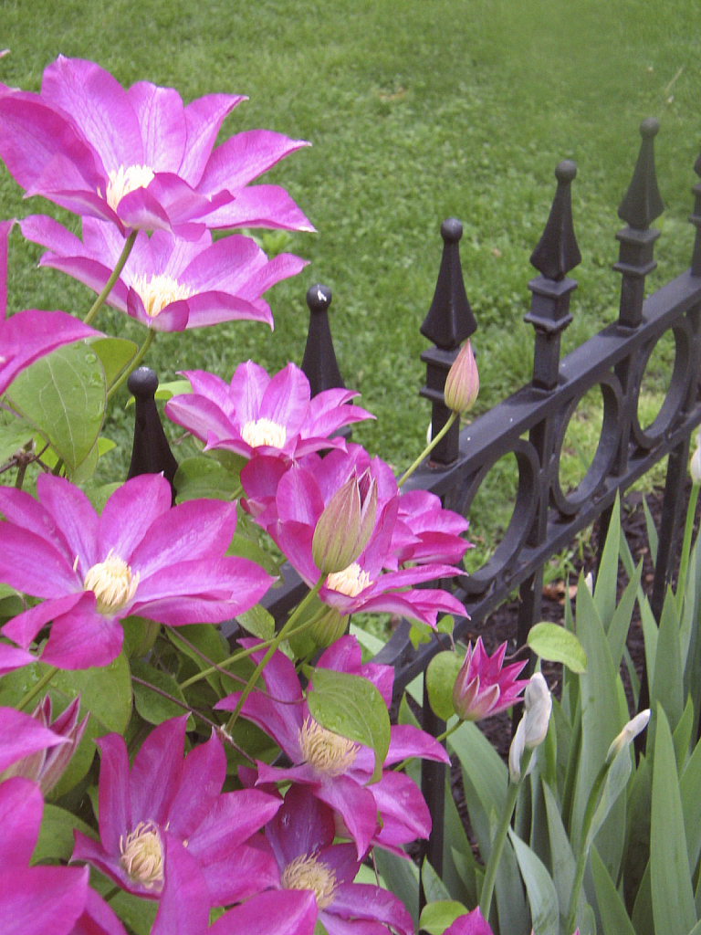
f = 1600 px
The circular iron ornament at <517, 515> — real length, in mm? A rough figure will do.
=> 131
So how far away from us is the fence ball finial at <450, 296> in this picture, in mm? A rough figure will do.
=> 1161
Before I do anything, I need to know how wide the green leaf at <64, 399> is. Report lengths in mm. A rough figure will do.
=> 55
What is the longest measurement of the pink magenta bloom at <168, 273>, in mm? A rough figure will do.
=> 138
